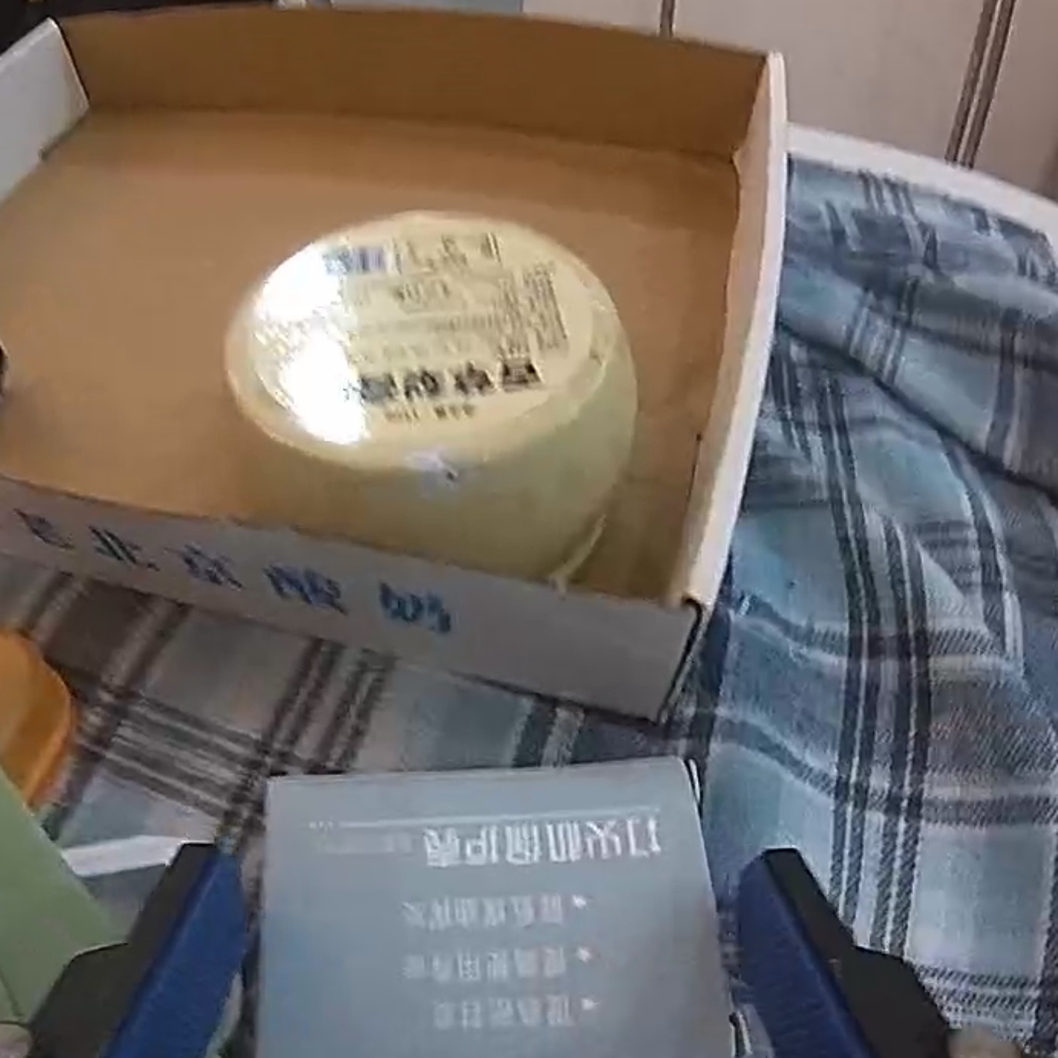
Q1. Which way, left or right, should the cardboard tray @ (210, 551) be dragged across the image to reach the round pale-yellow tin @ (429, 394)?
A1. right

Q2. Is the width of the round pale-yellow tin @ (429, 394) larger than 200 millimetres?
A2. nope

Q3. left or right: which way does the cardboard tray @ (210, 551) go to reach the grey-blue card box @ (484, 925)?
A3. right

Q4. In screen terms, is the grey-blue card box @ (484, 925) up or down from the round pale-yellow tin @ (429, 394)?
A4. down

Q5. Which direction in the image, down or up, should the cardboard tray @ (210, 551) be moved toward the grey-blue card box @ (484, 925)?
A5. down

